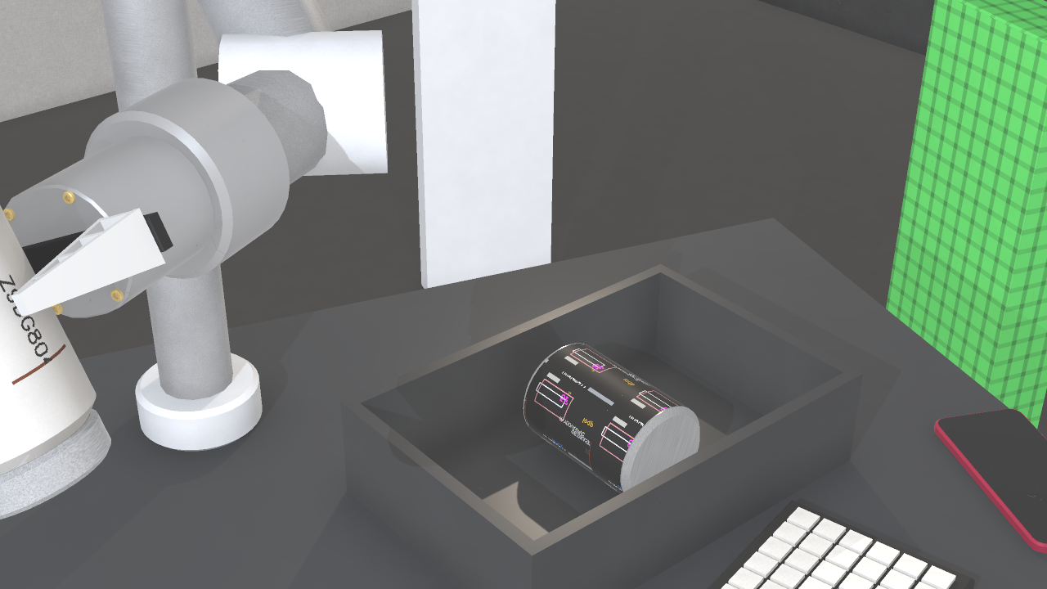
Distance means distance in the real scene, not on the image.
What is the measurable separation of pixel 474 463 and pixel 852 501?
0.265 meters

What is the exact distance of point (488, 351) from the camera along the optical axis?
40.12 inches

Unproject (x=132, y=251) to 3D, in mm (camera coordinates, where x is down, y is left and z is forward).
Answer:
(-15, 138, 504)

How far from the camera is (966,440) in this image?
3.402 feet

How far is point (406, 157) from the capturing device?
3.561 metres

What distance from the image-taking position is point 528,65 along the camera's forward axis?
9.237 ft

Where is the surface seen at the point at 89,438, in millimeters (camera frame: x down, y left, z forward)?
(51, 153, 502)

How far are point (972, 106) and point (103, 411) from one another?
1609 millimetres

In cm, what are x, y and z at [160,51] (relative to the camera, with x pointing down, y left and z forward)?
(-15.1, 22.6, 89.0)

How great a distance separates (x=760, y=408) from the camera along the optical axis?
1072mm

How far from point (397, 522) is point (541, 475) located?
0.376 ft

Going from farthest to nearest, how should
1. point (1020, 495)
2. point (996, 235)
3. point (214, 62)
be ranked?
point (214, 62) > point (996, 235) > point (1020, 495)

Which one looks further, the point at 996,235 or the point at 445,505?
the point at 996,235

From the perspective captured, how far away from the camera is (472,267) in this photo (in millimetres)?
2992

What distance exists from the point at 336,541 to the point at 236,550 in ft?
0.214

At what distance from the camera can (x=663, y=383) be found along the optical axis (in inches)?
43.60

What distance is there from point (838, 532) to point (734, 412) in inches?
6.37

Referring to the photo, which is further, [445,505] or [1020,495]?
[1020,495]

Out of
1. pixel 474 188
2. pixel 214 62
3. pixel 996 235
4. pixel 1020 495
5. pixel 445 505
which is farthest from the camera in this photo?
pixel 214 62

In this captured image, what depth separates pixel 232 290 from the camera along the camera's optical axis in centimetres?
299.1

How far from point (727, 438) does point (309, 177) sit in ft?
8.666

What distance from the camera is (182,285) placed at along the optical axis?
98.0 cm
